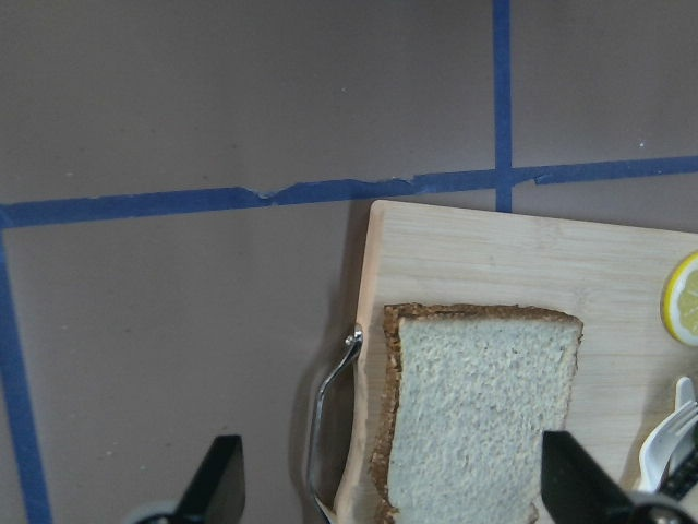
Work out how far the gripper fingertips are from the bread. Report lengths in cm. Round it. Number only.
10
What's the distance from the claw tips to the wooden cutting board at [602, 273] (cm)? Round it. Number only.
18
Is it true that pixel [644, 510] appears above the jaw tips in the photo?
no
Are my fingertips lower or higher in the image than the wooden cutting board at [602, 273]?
lower
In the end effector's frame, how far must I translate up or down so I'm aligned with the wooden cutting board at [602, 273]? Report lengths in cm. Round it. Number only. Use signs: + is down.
-4
